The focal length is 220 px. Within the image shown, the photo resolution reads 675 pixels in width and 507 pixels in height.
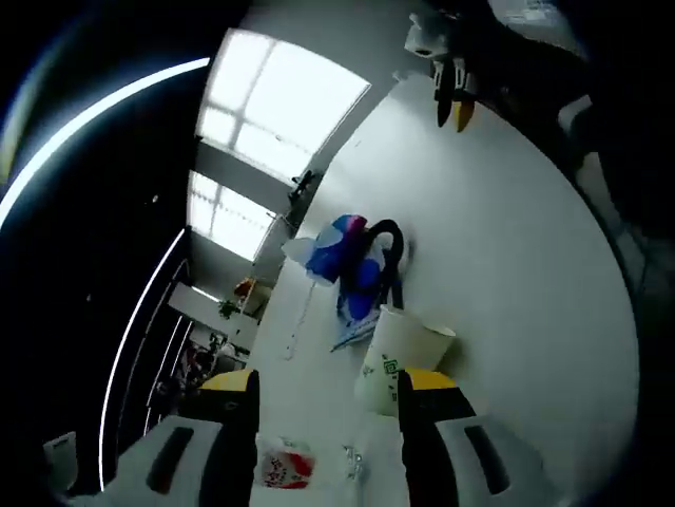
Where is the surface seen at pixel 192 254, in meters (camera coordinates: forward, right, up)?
(5.108, -3.830, 0.368)

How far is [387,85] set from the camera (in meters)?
1.533

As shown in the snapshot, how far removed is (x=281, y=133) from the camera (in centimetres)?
230.8

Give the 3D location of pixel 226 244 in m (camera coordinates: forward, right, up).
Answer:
(4.656, -2.490, 0.529)

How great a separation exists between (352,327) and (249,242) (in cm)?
448.4

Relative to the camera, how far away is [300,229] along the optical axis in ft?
4.707

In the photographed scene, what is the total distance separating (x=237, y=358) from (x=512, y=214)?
307.9 centimetres

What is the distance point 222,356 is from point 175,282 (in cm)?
407.9

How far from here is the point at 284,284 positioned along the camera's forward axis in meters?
1.007

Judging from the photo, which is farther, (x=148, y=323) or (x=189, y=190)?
(x=148, y=323)

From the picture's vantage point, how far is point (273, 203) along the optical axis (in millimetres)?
3290

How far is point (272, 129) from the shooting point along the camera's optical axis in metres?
2.268

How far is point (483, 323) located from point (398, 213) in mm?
275

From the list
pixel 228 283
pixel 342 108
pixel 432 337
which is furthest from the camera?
pixel 228 283

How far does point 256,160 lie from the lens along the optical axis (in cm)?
272.6

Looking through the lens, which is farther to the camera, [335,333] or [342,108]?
[342,108]

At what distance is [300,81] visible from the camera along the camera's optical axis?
5.528 ft

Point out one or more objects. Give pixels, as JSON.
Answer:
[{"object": "bottle", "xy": [284, 464]}]
